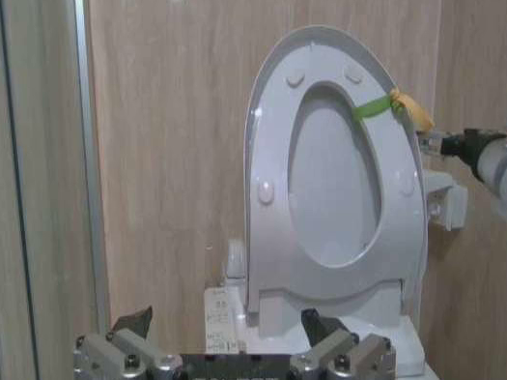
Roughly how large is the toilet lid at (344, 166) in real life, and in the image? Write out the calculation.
Actual span ≈ 35.9 cm
Edges: (245, 169), (420, 165)
Span in pixels = sqrt((420 - 245)^2 + (169 - 165)^2) = 175 px
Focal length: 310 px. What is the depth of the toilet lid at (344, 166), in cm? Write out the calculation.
Depth = focal length * actual span / span in pixels = 310 * 35.9 / 175 = 63.6 cm
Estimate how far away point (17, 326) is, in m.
0.589
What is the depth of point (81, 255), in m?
0.889
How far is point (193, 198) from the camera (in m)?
0.963
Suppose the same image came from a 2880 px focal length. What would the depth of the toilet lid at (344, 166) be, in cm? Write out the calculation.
Depth = focal length * actual span / span in pixels = 2880 * 35.9 / 175 = 590.8 cm
